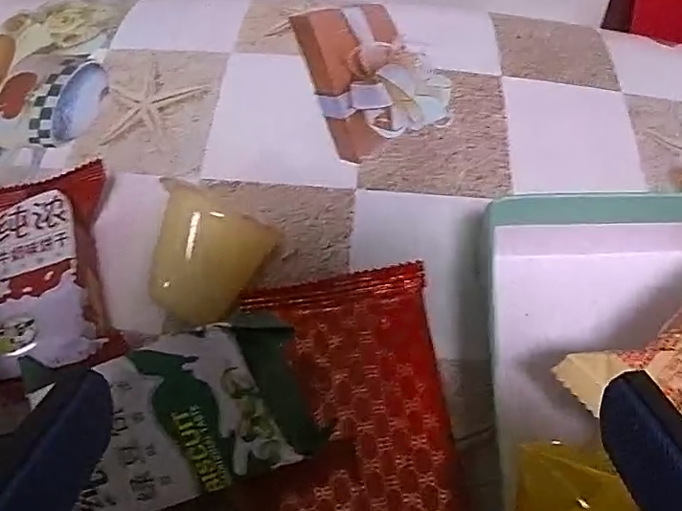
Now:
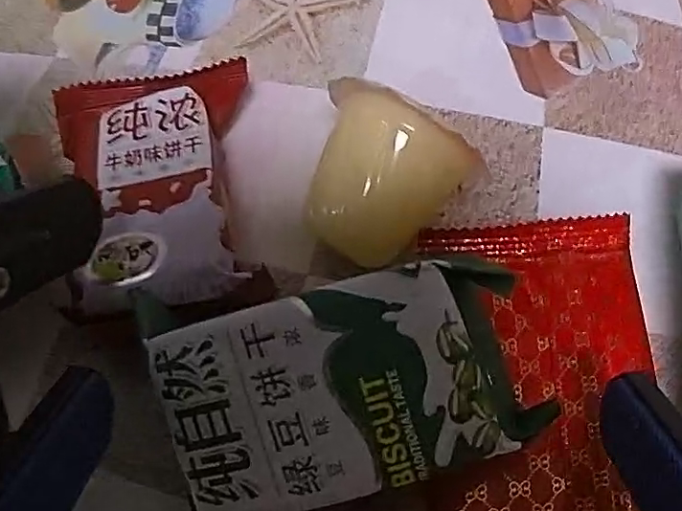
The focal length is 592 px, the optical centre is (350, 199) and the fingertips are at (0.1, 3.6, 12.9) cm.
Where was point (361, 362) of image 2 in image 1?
[172, 401]
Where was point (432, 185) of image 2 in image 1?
[238, 257]
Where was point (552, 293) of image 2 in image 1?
[347, 334]
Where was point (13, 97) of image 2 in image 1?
out of view
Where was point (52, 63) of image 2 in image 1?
out of view
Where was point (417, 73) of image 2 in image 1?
[248, 153]
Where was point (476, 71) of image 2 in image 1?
[299, 145]
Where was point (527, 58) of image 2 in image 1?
[344, 128]
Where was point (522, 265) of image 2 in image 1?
[322, 314]
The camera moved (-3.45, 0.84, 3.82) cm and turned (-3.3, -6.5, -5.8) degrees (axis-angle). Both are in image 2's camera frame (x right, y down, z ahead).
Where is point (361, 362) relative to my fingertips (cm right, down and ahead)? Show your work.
In image 1: (172, 401)
Lens distortion: too large to triangulate
Depth by eye ≈ 10.4 cm
Right of the camera = (x - centre x) * depth / focal length = (361 - 350) * 10.4 / 592 = 0.2 cm
Down from the camera = (y - centre y) * depth / focal length = (362 - 199) * 10.4 / 592 = 2.9 cm
Offset = (right, down, depth) - fingertips = (0.2, 2.9, 10.4) - (0.1, 3.6, 12.9) = (0.1, -0.7, -2.5) cm
If I closed now, would that point be between the fingertips? maybe
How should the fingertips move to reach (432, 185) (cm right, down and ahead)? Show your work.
In image 1: (238, 257)
Lens distortion: small
With the camera's turn undone = (238, 257) rotated by (3.3, 6.5, 5.8) degrees = (303, 214)
Parallax in x = 303 - 432 = -129 px
Pixels from centre = 303 - 350 = -47 px
Depth = (focal length * move right - pixels from centre * move ahead) / parallax = (592 * (-3.45) - (-47) * 3.82) / (-129) = (-2042.4 - (-179.54)) / (-129) = -1862.86 / (-129) = 14.4 cm
Right of the camera = (x - centre x) * depth / focal length = (432 - 350) * 14.4 / 592 = 2.0 cm
Down from the camera = (y - centre y) * depth / focal length = (185 - 199) * 14.4 / 592 = -0.3 cm
Offset = (right, down, depth) - fingertips = (2.0, -0.3, 14.4) - (0.1, 3.6, 12.9) = (1.9, -3.9, 1.5) cm
If I closed now, would that point be between the fingertips? no
